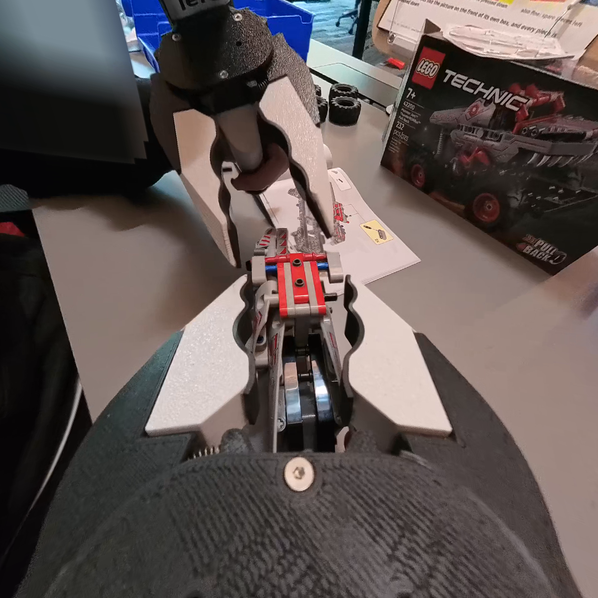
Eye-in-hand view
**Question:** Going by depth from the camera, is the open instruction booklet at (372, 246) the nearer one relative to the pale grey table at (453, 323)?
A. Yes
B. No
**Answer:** B

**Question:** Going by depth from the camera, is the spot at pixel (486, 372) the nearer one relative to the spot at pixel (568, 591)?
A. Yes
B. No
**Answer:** B

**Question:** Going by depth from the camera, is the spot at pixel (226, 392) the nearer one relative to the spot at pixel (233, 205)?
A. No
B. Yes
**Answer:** B

